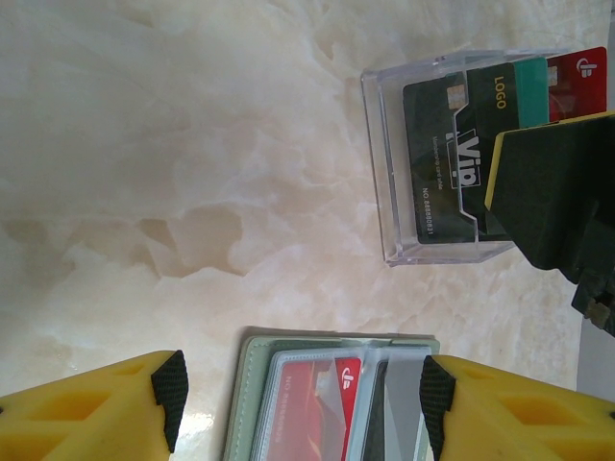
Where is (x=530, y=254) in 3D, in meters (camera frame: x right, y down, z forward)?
(0.093, 0.008, 0.152)

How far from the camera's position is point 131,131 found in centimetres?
12.3

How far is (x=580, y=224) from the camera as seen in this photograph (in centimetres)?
13.7

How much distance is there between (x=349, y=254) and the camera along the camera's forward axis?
0.643 feet

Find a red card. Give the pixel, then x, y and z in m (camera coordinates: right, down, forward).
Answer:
(322, 403), at (0.010, 0.079, 0.174)

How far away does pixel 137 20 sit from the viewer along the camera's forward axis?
12.2 cm

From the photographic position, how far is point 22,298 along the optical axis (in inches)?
4.18

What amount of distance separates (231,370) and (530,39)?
1.278 feet

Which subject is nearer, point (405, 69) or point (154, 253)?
point (154, 253)

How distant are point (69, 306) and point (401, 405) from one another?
0.183m

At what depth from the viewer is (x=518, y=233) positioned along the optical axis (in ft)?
0.514

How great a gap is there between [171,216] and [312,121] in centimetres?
8.0

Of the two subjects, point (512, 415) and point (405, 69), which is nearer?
point (512, 415)

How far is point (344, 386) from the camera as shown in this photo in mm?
185

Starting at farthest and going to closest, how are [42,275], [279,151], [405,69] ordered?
[405,69], [279,151], [42,275]

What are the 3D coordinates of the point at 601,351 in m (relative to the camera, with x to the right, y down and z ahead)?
(0.437, 0.172, 0.544)

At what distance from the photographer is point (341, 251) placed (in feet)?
0.629

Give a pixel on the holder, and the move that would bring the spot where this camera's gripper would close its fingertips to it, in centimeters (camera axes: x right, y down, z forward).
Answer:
(235, 403), offset (-2.7, 3.5, 5.9)

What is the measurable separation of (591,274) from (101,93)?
6.50 inches
